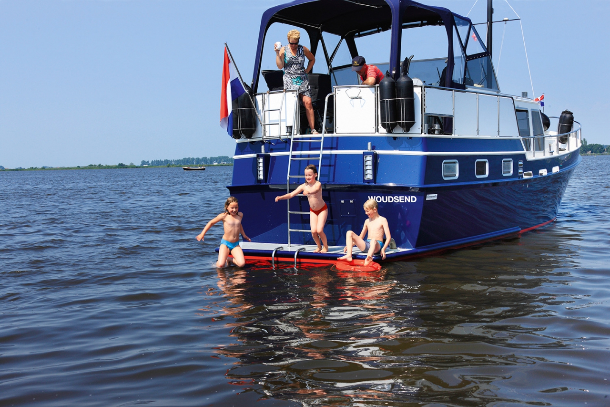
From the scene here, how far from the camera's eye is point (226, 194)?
30109 millimetres

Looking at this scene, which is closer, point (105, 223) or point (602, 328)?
point (602, 328)

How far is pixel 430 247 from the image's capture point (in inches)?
334

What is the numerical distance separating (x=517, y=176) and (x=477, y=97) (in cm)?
197

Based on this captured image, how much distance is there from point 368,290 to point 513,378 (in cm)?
288

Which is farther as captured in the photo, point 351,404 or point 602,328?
point 602,328

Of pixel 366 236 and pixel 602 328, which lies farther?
pixel 366 236

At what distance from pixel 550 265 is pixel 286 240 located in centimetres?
427

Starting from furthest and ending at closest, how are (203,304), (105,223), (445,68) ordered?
(105,223)
(445,68)
(203,304)

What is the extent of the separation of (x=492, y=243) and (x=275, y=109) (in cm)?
494

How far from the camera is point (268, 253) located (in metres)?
8.50

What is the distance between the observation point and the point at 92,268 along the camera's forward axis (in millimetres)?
9391

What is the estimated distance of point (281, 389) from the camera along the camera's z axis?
165 inches

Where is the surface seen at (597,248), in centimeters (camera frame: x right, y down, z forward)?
(536, 83, 973)

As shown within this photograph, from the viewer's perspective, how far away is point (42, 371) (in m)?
4.81

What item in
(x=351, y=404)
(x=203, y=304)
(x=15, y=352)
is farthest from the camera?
(x=203, y=304)

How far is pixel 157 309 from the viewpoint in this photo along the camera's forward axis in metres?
6.65

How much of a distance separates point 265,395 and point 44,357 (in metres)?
2.48

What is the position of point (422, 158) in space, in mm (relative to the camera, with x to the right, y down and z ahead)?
(1777, -675, 7996)

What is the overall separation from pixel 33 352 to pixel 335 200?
4726 millimetres

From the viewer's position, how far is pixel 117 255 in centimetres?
1077

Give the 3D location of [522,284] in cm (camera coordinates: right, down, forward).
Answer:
(298, 110, 728)

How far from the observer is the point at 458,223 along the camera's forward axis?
902cm
